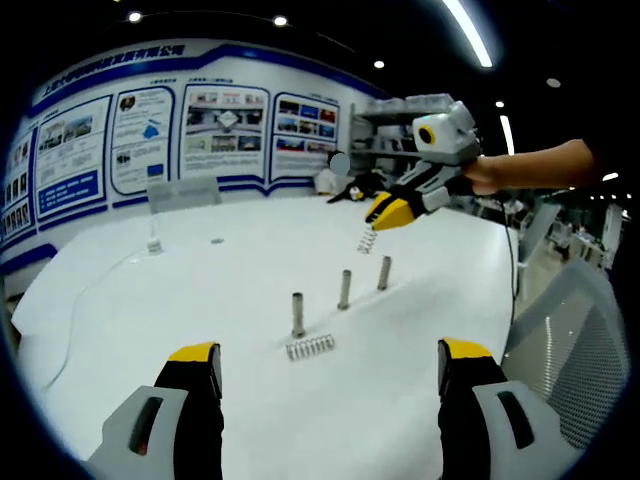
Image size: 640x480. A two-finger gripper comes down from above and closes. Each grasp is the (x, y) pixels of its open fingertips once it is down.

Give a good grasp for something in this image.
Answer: [[275, 360], [339, 333]]

